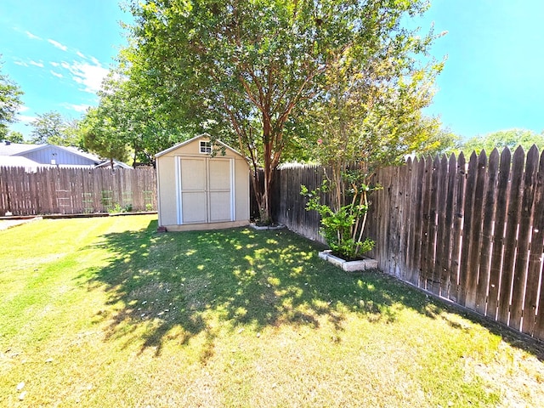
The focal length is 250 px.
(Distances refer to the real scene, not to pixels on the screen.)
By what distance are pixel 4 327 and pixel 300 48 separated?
5.88 metres

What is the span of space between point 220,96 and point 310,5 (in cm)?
287

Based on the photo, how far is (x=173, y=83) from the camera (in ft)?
18.6

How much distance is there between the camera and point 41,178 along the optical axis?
363 inches

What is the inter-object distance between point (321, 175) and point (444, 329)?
3.59 metres

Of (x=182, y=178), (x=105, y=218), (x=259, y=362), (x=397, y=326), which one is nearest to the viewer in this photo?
(x=259, y=362)

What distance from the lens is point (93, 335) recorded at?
2.36 meters

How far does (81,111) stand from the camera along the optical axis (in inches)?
755

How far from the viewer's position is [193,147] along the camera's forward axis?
6.96 m

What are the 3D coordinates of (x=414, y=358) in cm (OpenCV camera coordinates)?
(117, 126, 205)

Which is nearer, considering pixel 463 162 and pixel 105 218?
pixel 463 162

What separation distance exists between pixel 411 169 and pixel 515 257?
5.00ft

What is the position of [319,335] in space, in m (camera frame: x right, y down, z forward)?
(0.45, 1.24, 2.37)

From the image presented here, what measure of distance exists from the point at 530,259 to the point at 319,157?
282 centimetres

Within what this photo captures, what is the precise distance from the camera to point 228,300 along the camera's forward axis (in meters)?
3.04

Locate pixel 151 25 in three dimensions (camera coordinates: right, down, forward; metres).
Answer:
(-2.40, -3.57, 4.99)

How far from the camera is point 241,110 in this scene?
695cm

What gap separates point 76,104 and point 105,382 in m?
38.9

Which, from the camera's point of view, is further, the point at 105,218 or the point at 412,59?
the point at 105,218

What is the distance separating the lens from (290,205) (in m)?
7.15

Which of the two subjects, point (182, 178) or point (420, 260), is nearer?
point (420, 260)

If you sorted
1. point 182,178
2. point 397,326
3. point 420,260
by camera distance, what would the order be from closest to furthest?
point 397,326 < point 420,260 < point 182,178

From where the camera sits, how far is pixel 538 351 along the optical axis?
211cm
